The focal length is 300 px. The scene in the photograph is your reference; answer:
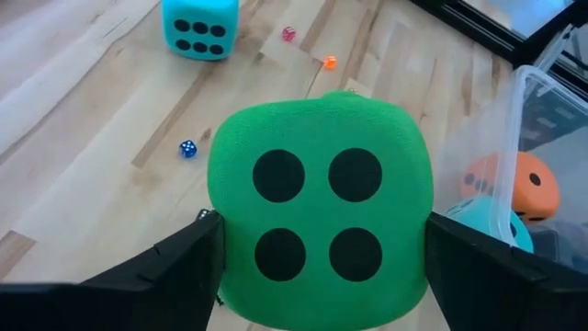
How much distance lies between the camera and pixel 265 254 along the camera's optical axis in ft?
0.323

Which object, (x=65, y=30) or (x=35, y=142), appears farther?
(x=65, y=30)

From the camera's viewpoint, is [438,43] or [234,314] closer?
[234,314]

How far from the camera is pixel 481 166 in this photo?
1.080ft

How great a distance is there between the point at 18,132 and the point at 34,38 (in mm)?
117

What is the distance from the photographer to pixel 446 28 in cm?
59.9

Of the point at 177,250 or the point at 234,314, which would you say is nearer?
the point at 177,250

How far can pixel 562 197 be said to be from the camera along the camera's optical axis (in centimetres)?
40.3

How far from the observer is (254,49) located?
1.360ft

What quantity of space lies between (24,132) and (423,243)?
1.182 feet

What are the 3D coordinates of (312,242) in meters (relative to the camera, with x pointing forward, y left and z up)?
(0.098, -0.005, -0.024)

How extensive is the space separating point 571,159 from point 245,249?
0.512 metres

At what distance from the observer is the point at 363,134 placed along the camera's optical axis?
9.7 cm

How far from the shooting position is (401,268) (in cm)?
9.7

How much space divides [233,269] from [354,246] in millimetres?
41

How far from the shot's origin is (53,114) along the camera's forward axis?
29.7 cm

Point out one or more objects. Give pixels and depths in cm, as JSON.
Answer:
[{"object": "bright green die", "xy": [316, 211], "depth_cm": 9.7}]

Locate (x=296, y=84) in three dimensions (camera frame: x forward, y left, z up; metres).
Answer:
(0.413, 0.001, 0.117)
